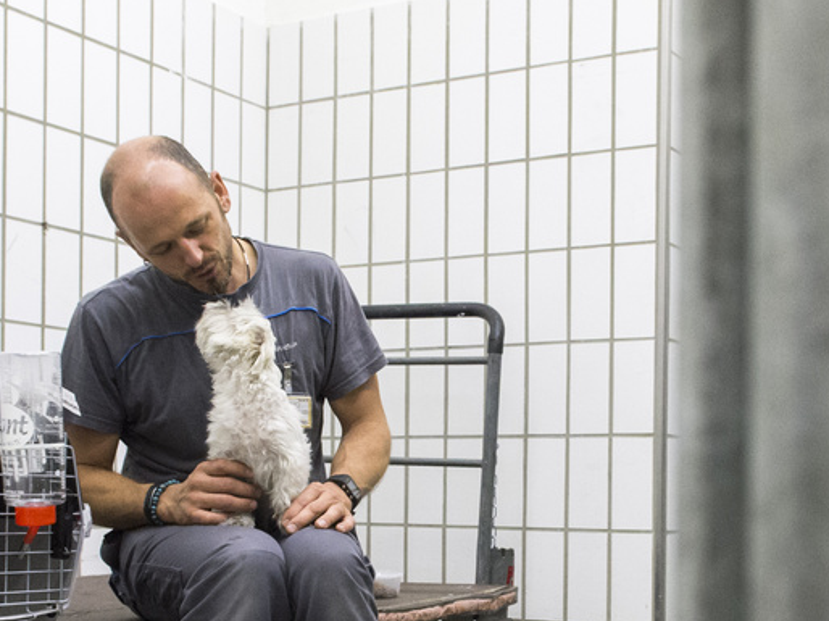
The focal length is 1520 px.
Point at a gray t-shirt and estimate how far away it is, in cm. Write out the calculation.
Position in the image: (171, 375)
Endpoints: (66, 386), (365, 320)
Apparent span = √((365 − 66)² + (386 − 320)²) = 306 px
Physical span ≈ 48.7 cm
Distance = focal length × physical span ÷ apparent span = 1520 × 48.7 ÷ 306 = 241.9 cm
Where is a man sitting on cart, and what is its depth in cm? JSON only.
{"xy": [245, 565], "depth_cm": 217.1}
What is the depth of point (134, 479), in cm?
248.4
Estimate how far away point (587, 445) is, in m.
3.351
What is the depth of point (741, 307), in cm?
69.0
